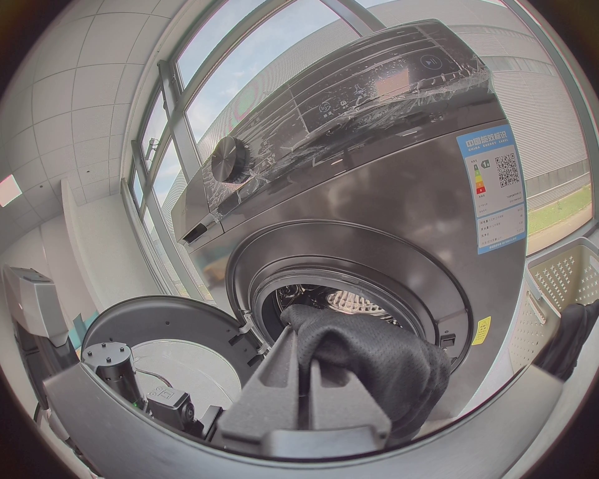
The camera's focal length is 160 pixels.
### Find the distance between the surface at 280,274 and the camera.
Around 23.4 cm

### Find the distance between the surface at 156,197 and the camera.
Around 186.1 cm

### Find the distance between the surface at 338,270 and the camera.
Around 19.3 cm

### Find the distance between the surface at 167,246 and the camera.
Around 194.9 cm

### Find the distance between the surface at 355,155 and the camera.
Around 12.8 cm

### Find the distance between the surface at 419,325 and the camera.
Around 16.3 cm

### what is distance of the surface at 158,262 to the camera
Around 257.6 cm

